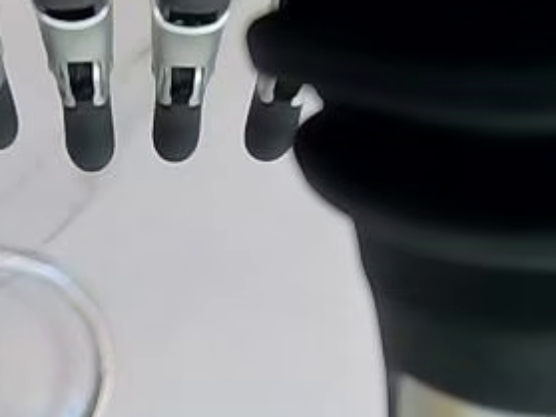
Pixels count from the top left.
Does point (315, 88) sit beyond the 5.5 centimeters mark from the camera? yep
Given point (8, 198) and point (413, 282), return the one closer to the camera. point (413, 282)
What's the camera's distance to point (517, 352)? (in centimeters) 6.7 centimeters
